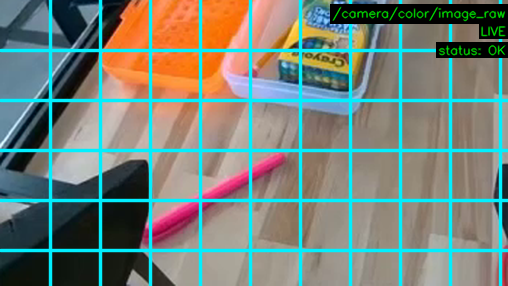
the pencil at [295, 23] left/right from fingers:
Left by 0.7 centimeters.
